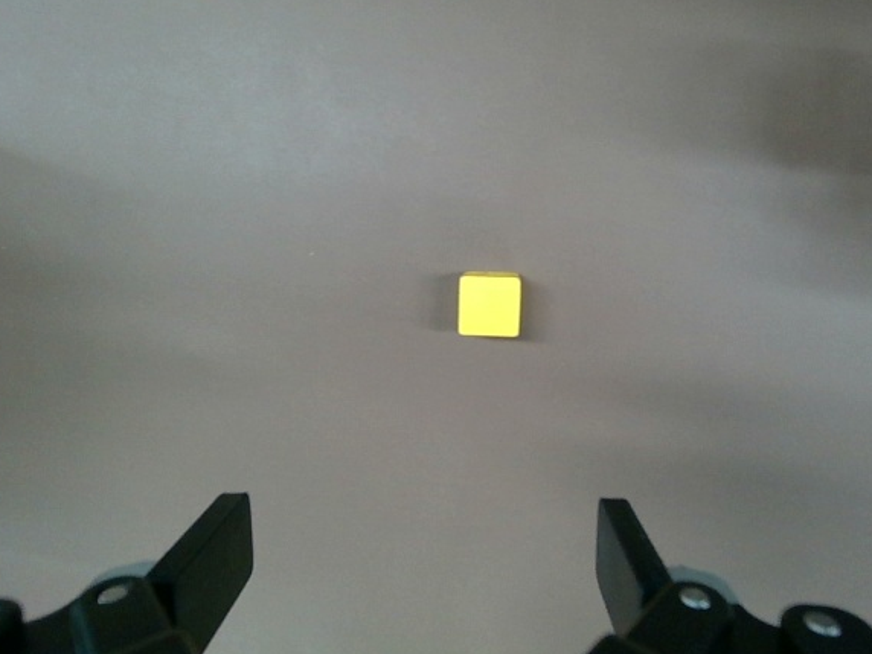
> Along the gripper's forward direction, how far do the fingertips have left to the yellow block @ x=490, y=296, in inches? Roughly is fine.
13 inches ahead.
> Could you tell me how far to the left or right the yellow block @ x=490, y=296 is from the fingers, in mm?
32 millimeters right, roughly.
